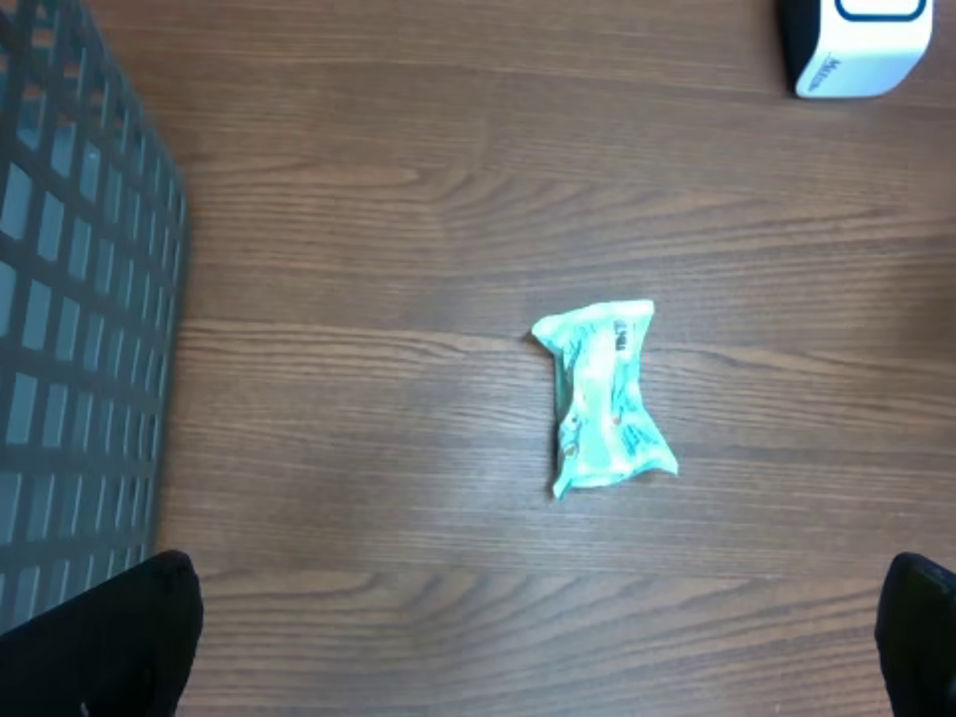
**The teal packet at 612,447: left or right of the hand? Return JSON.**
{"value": "right"}

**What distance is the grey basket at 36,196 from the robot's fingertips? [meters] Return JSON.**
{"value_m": 0.260}

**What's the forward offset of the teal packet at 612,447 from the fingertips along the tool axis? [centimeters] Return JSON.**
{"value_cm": 28.5}

